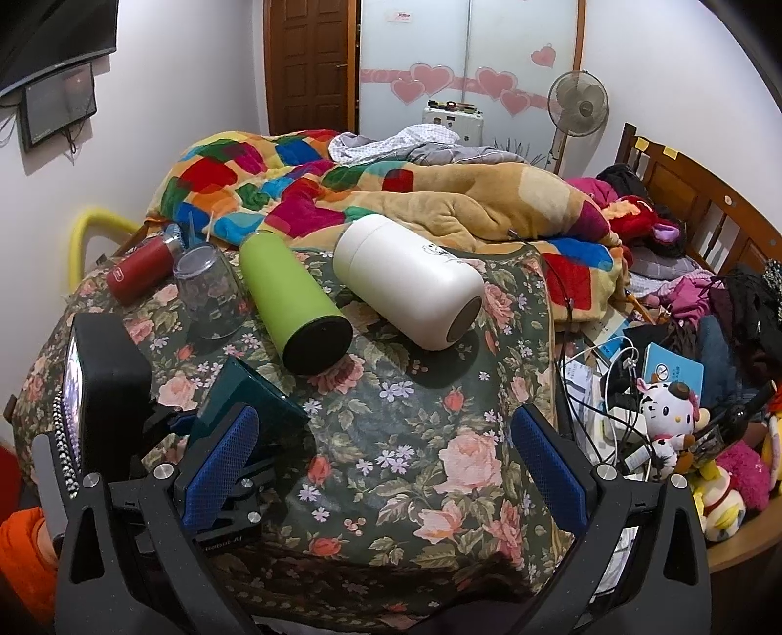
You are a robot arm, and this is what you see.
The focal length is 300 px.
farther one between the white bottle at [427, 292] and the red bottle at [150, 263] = The red bottle.
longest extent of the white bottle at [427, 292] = 14.3 centimetres.
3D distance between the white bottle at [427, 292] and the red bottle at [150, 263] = 36.8 centimetres.
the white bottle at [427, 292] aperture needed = 7.7 centimetres.
